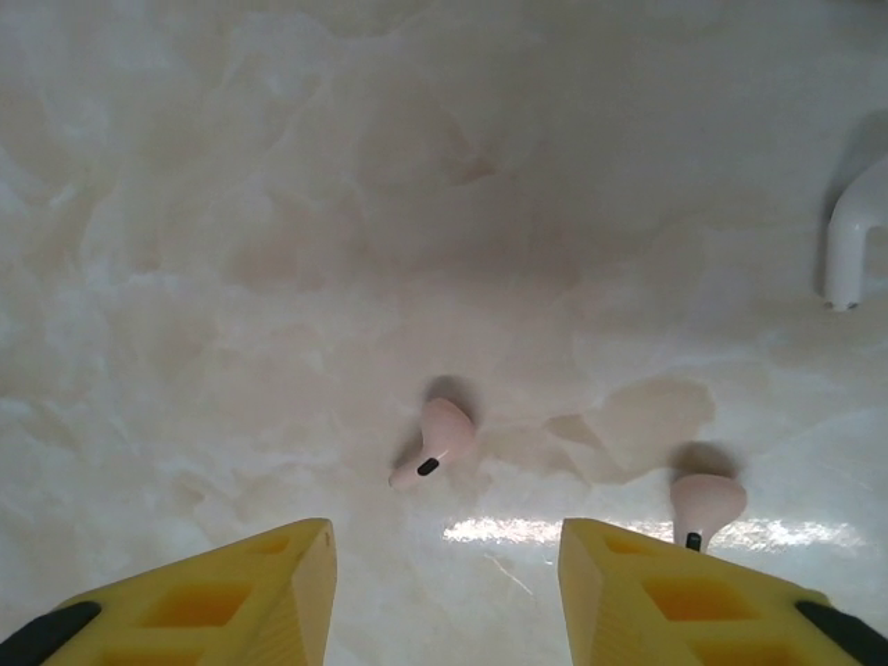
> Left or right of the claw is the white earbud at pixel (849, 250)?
right
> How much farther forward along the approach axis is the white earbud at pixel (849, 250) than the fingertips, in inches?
about 1.5 in
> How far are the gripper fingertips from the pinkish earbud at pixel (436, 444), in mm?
about 49 mm
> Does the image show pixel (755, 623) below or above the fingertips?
below
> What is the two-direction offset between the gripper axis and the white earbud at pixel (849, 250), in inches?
3.2 in right; 1.6 in up
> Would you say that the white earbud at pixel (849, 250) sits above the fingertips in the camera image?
yes
